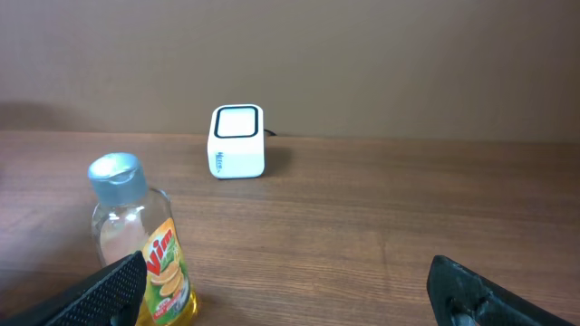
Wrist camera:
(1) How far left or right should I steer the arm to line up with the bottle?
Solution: 10.4cm to the left
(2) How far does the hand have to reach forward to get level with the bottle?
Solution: Approximately 8.9cm
